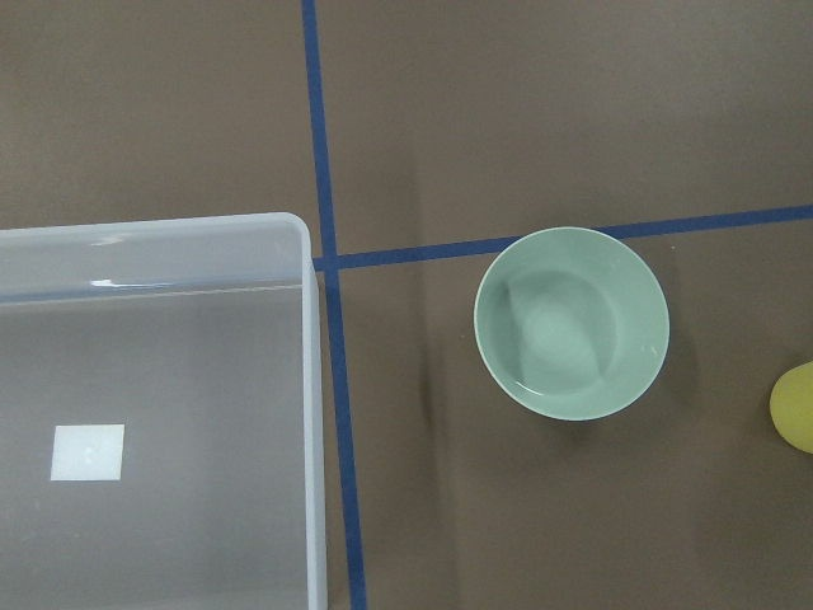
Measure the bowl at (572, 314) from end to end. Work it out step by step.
Physical size ~ 11.9 cm
Edges: (474, 324), (668, 324)
Size in the image = 668 - 474 = 194 px
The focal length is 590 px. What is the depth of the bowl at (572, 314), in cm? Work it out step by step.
Distance = focal length * physical size / size in the image = 590 * 11.9 / 194 = 36.2 cm
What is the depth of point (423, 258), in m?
0.404
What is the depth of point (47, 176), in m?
0.405
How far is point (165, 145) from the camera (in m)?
0.411
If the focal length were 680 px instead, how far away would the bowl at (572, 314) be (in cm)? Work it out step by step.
Distance = focal length * physical size / size in the image = 680 * 11.9 / 194 = 41.7 cm
